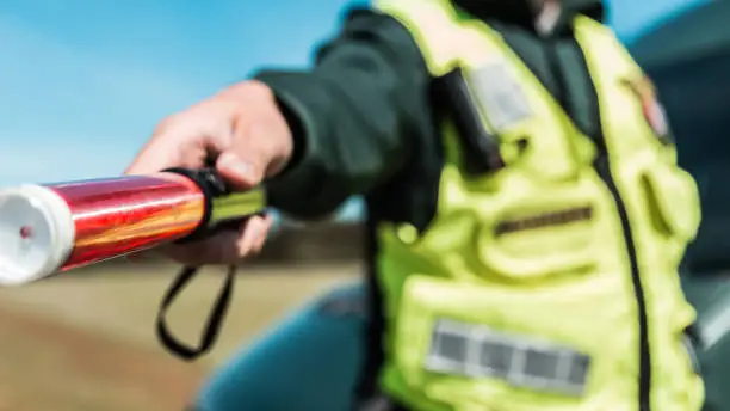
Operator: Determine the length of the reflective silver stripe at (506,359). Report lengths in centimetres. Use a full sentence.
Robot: Judging from the image, the reflective silver stripe at (506,359) is about 18.0 centimetres long.
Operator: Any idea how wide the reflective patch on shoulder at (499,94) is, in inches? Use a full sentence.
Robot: The estimated width of the reflective patch on shoulder at (499,94) is 2.0 inches.
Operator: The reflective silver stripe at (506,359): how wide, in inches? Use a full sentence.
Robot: The breadth of the reflective silver stripe at (506,359) is about 2.0 inches.
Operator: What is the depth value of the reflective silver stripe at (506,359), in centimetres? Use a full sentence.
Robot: Relative to the camera, the reflective silver stripe at (506,359) sits at a depth of 169.4 centimetres.
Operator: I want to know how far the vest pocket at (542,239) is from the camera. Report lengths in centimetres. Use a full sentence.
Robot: The distance from the camera to the vest pocket at (542,239) is 169.8 centimetres.
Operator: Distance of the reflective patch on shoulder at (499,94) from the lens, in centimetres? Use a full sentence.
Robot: From the lens, the reflective patch on shoulder at (499,94) is about 168.2 centimetres away.
